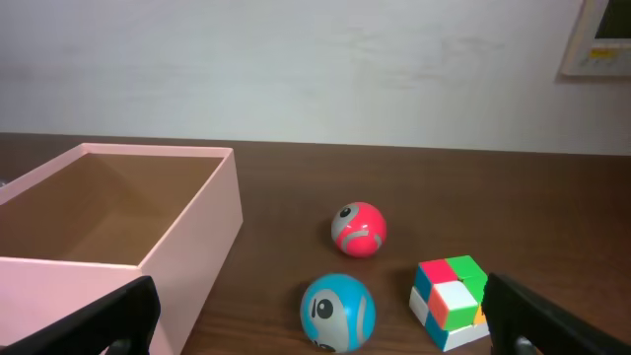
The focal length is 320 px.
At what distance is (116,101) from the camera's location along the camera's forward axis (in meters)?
0.65

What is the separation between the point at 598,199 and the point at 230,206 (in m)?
0.51

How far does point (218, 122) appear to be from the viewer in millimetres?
648

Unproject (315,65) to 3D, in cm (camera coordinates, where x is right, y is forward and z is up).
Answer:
(0.4, 57.4, 19.9)

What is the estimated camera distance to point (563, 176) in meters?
0.52

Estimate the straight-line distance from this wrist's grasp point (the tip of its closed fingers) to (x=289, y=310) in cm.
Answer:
22.0

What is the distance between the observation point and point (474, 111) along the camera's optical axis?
58.2 centimetres

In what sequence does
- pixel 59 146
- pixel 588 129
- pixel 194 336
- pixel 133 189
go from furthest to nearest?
pixel 59 146
pixel 588 129
pixel 133 189
pixel 194 336

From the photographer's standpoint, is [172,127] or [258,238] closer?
[258,238]

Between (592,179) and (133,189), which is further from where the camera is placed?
(592,179)

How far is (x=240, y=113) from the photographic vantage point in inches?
24.95

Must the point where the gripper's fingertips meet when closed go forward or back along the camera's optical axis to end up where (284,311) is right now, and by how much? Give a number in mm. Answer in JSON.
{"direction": "forward", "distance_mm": 199}

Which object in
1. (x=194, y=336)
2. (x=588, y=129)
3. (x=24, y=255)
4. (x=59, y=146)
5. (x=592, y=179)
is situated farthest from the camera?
(x=59, y=146)

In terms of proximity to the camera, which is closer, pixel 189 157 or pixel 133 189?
pixel 189 157

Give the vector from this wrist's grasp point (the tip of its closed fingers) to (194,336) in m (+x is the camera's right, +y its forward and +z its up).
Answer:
(-0.101, 0.177, -0.102)

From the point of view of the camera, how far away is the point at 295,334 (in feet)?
0.90

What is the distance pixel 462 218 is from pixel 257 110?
1.351 ft

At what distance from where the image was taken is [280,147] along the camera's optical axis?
62.4 cm

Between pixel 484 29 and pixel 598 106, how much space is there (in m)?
0.25

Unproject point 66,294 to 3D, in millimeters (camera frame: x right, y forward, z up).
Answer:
(-169, 218, -81)

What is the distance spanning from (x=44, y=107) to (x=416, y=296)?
804 mm

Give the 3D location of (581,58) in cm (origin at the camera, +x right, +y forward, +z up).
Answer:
(42.9, 50.6, 18.8)

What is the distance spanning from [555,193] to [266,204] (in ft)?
1.39

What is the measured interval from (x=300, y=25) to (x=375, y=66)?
0.15 m

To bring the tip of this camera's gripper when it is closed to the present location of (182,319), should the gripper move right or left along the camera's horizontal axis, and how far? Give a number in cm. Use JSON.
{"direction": "left", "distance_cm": 10.5}

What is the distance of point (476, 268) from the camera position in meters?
0.27

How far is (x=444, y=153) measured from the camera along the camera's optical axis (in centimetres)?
59.8
